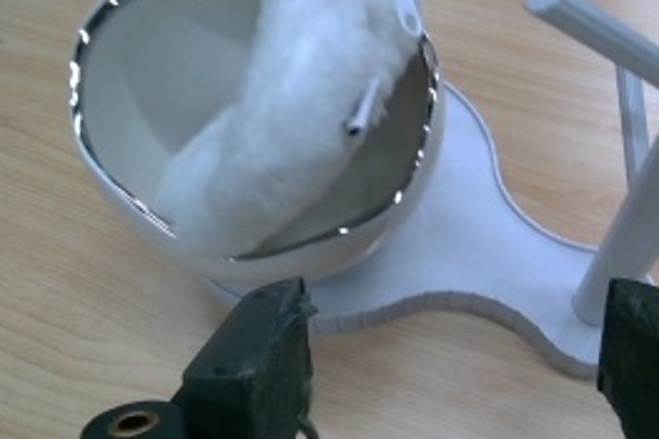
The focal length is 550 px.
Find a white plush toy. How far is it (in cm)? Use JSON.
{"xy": [296, 101], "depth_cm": 13.6}
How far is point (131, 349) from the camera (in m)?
0.244
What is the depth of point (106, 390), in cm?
23.6
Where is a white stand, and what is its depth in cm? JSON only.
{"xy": [484, 282], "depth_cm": 24.2}
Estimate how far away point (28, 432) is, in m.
0.227
